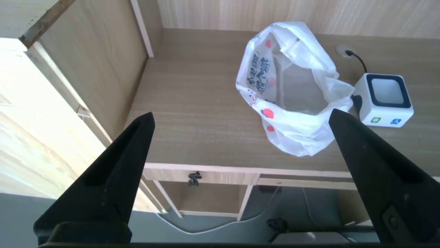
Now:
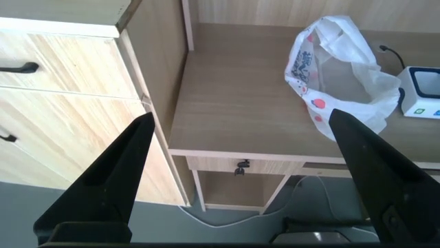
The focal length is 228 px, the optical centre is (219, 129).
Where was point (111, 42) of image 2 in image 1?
[23, 55]
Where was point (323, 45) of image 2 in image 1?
[283, 51]
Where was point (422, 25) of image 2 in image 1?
[388, 30]
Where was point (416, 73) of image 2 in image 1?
[373, 80]
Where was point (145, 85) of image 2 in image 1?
[79, 97]
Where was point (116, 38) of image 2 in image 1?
[25, 51]
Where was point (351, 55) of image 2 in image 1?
[310, 61]
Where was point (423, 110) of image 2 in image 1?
[380, 119]
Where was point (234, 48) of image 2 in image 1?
[195, 54]
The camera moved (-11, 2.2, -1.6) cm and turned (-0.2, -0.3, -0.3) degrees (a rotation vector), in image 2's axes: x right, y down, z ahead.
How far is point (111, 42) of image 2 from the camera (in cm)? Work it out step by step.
Same point in image 1: (23, 55)
Lens distortion: small
With the camera's turn undone = (23, 55) rotated by (0.2, 0.3, 0.3) degrees = (25, 53)
Parallax in x = 25 - 111 = -86 px
Pixels from centre = 25 - 219 = -194 px
Depth = (focal length * move right - pixels from centre * move ahead) / parallax = (228 * (-11) - (-194) * (-1.6)) / (-86) = (-2508 - 310.4) / (-86) = -2818.4 / (-86) = 32.8 cm
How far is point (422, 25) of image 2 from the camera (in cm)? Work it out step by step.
Same point in image 1: (388, 30)
Lens distortion: small
With the camera's turn undone = (388, 30) rotated by (0.2, 0.3, 0.3) degrees = (391, 30)
Parallax in x = 391 - 422 = -31 px
Pixels from centre = 391 - 219 = 172 px
Depth = (focal length * move right - pixels from centre * move ahead) / parallax = (228 * (-11) - 172 * (-1.6)) / (-31) = (-2508 - (-275.2)) / (-31) = -2232.8 / (-31) = 72.0 cm
